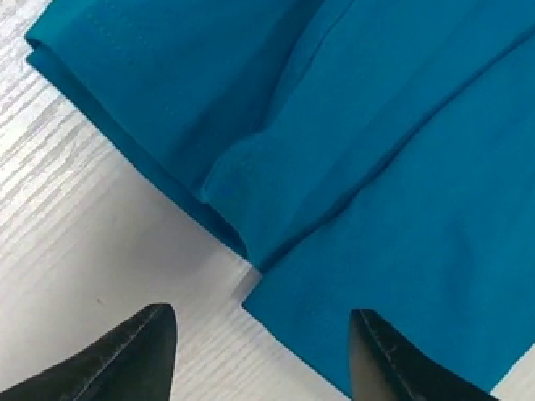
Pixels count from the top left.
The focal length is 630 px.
1. L/R offset to the cloth near x=425, y=78 from the tips?
right by 5.4 cm
2. How much more forward travel do the fingers need to be level with the cloth near x=425, y=78?
about 10.5 cm
